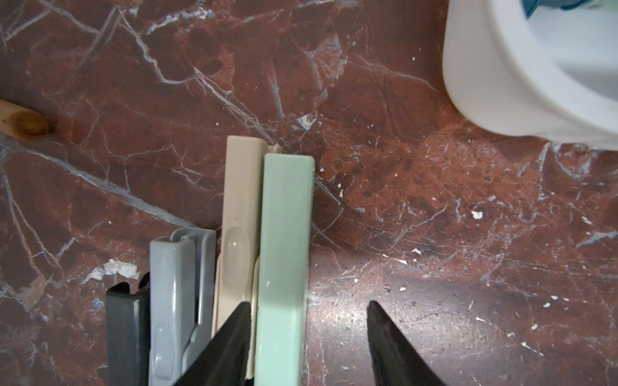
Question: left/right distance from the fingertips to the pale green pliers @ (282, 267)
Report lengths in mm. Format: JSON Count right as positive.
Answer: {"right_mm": -14}

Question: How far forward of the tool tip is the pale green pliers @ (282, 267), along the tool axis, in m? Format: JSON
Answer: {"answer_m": 0.026}

